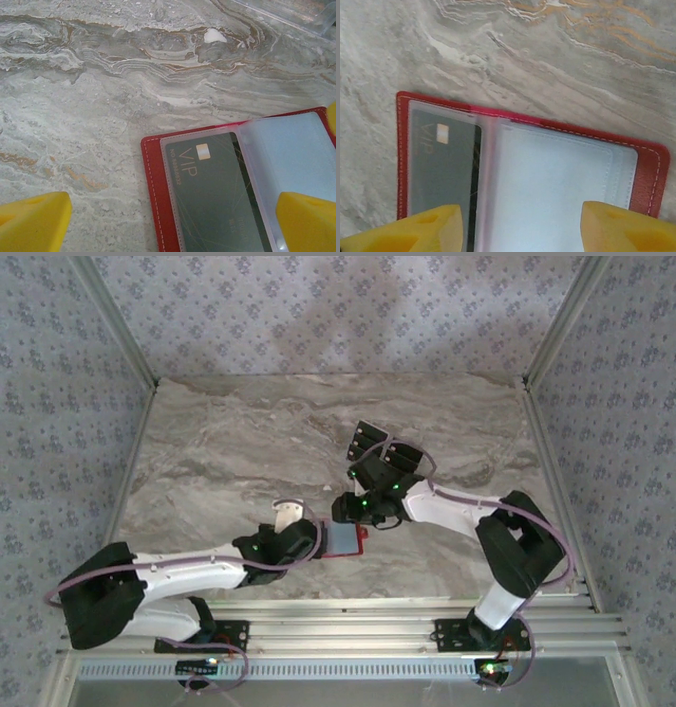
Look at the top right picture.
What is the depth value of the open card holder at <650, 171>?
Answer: About 11.8 centimetres.
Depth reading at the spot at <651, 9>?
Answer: About 10.6 centimetres.
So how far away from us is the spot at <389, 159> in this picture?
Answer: About 21.0 centimetres.
